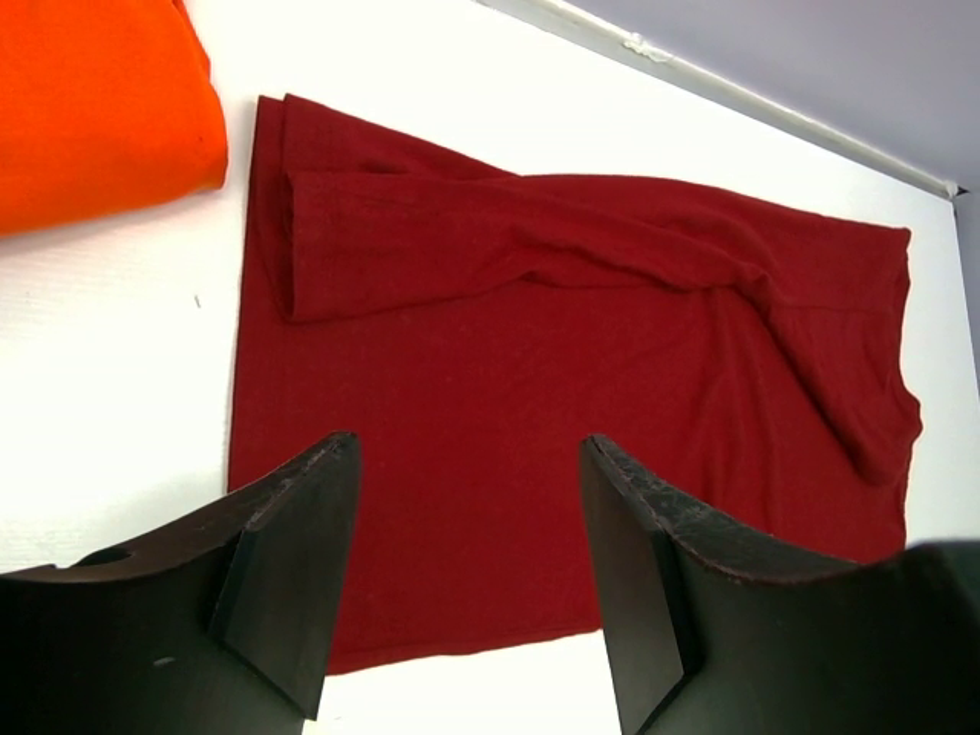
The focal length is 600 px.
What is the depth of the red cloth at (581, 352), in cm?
40.7
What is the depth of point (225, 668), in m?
0.07
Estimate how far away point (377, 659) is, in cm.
32.1
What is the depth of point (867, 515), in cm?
54.4
